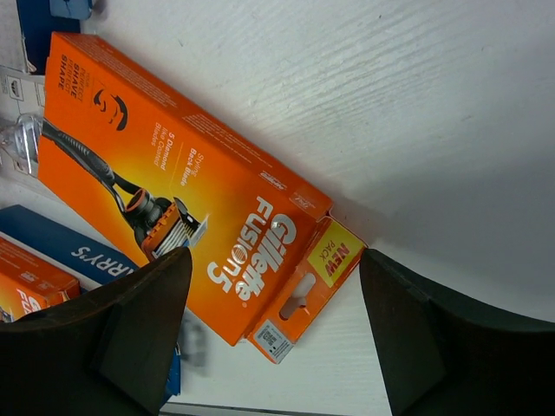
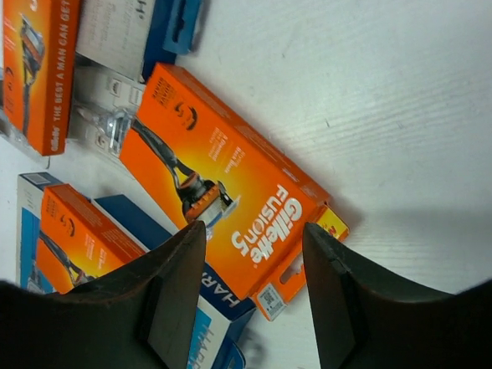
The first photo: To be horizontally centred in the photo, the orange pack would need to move right.
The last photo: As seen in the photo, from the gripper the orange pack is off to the left.
